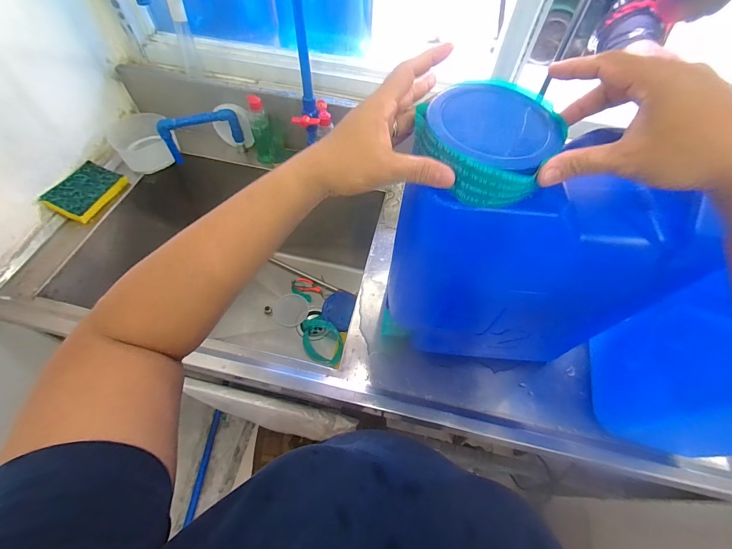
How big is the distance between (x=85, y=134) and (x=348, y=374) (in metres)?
0.86

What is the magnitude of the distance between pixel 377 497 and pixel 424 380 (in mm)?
339

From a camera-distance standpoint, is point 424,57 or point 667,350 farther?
point 667,350

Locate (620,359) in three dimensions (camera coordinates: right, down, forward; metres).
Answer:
(0.391, 0.131, 0.504)

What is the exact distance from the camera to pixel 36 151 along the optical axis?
2.334ft

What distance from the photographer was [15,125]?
65.9cm

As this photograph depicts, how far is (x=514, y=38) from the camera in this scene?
617 millimetres

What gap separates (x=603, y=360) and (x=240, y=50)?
1.01 meters

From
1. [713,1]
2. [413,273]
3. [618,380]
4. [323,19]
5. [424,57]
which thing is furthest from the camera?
[713,1]

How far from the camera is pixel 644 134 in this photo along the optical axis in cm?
22.3

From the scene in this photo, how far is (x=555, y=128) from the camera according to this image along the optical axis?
28.8 centimetres

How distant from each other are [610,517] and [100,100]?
166.3 centimetres

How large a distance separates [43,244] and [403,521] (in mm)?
856

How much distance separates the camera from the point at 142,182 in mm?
807

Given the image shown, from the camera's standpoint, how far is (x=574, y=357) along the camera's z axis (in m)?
0.61

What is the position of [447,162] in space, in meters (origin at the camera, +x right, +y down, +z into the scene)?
(0.068, -0.094, 0.276)

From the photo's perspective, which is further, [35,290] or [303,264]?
[303,264]

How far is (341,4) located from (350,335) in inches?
31.77

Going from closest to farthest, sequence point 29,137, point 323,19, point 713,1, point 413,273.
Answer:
point 413,273 → point 29,137 → point 323,19 → point 713,1

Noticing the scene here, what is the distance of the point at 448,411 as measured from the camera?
558 mm

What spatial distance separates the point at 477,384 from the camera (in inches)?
22.85

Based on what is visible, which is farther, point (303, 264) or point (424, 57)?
point (303, 264)

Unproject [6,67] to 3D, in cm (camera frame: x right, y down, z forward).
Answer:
(-67.6, -38.9, 61.8)
